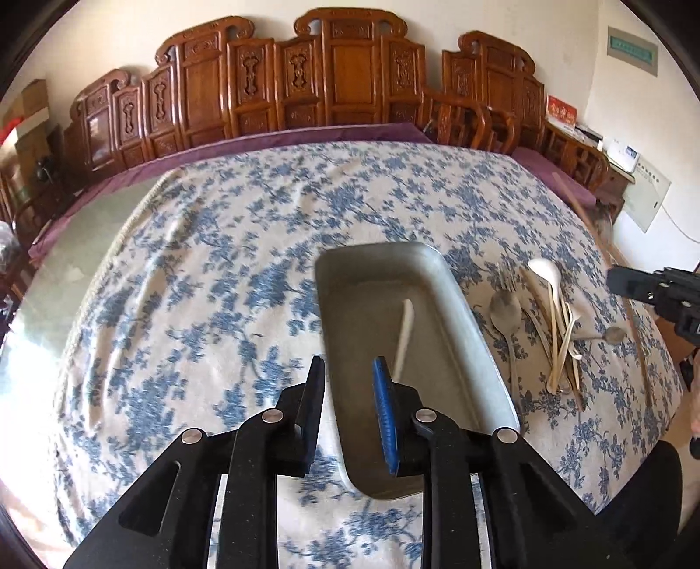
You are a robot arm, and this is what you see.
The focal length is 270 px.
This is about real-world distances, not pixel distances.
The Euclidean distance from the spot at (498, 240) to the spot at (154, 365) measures 0.47 m.
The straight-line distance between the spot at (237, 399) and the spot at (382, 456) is 0.13 m.
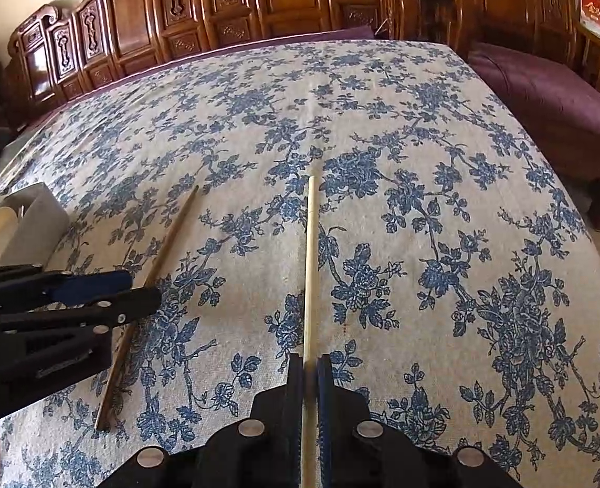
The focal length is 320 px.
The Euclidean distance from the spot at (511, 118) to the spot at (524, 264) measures 0.23 m.
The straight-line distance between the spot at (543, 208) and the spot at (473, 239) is 0.09 m.
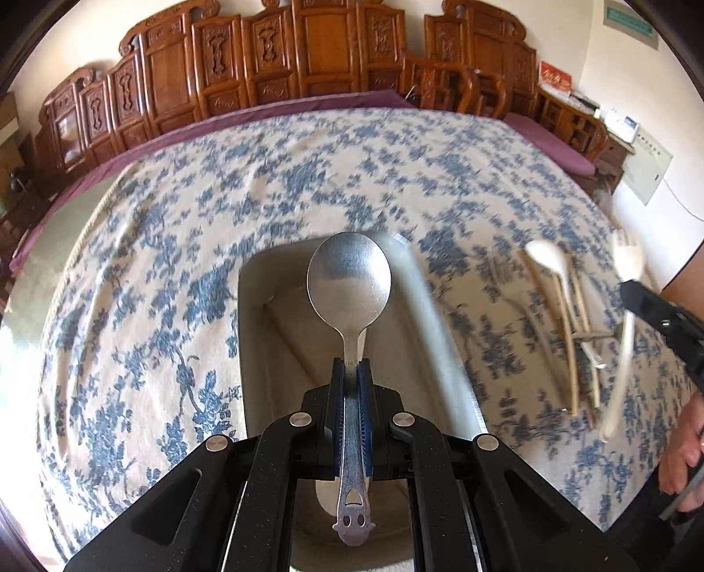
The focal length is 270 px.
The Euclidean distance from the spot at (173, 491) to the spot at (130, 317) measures 0.25 m.
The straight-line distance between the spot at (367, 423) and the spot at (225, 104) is 1.29 m.
